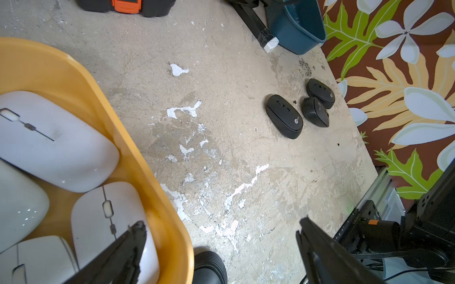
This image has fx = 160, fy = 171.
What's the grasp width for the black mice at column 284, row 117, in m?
0.054 m
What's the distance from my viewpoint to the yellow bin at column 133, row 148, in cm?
14.0 cm
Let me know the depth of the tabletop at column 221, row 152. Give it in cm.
25.8 cm
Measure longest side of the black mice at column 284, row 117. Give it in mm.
92 mm
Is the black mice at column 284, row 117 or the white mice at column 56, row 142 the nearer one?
the white mice
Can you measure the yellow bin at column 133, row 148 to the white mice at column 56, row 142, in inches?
2.8 in
